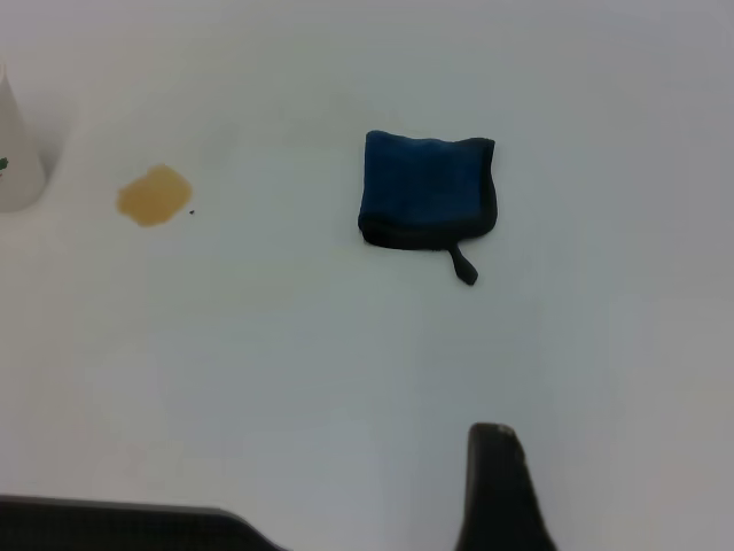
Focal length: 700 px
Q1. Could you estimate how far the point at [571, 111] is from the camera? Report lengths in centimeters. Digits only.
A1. 64.1

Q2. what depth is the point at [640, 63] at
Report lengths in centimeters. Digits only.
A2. 67.4

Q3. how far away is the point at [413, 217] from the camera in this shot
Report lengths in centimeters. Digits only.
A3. 56.5

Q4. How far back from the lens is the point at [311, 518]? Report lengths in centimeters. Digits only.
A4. 44.6

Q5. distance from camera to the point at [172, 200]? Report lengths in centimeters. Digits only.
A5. 60.1

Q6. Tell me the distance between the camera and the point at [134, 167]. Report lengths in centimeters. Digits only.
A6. 62.4

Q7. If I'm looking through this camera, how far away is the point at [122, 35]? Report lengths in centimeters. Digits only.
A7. 72.9

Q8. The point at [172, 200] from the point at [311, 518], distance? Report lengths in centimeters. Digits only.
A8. 29.9

